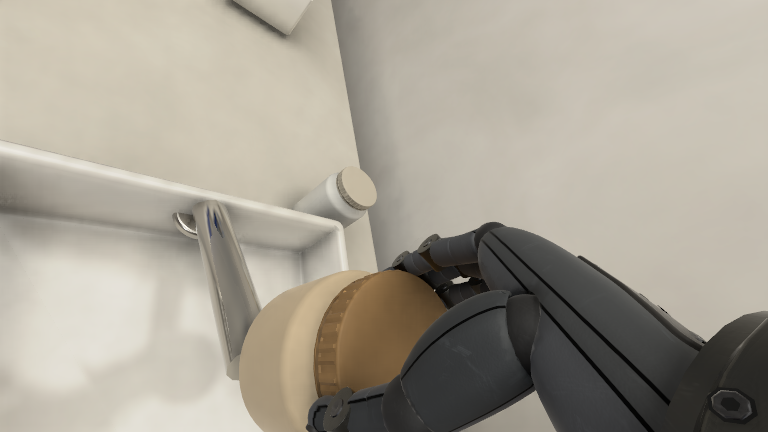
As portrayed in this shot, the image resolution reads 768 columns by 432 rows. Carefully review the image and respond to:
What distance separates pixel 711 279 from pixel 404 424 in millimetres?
465

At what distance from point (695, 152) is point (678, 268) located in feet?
0.478

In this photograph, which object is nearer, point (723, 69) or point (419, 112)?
point (723, 69)

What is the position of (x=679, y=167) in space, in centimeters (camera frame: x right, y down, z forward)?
(37.3, -6.1, 40.4)

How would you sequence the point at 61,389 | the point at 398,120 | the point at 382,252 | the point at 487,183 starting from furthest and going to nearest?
the point at 398,120
the point at 382,252
the point at 487,183
the point at 61,389

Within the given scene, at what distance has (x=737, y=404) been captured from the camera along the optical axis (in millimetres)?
36

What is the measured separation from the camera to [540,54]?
56.8cm

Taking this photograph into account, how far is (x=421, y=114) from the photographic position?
748mm

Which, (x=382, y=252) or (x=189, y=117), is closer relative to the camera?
(x=189, y=117)

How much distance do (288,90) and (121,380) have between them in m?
0.536

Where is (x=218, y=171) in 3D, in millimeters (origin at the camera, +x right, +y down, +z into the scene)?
(-233, -63, 450)

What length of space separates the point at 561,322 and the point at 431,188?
0.625 metres

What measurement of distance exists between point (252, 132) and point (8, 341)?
1.224 ft

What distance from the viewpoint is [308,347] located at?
13.8cm

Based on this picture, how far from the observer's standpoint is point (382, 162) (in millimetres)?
812

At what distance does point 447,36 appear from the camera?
2.430 ft

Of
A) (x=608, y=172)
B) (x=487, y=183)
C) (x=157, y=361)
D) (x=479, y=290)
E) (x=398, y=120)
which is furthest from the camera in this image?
(x=398, y=120)

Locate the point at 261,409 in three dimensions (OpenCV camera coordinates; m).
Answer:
(-0.059, 0.093, 0.153)

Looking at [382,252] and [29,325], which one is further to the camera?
[382,252]

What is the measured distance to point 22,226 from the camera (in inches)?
10.62

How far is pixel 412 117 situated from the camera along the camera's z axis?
0.768 metres

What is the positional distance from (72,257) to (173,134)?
0.669ft

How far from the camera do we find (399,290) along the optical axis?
0.500 ft
